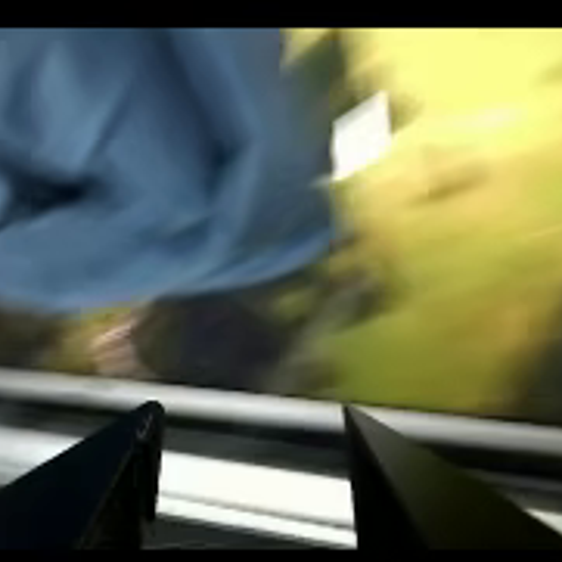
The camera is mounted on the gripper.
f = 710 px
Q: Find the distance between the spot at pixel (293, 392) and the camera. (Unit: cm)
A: 38
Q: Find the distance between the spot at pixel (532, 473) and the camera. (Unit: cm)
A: 34
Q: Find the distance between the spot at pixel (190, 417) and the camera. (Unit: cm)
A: 40
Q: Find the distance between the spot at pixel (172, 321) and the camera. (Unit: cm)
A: 39
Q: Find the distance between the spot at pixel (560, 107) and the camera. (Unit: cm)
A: 30
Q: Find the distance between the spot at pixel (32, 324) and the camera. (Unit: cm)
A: 43
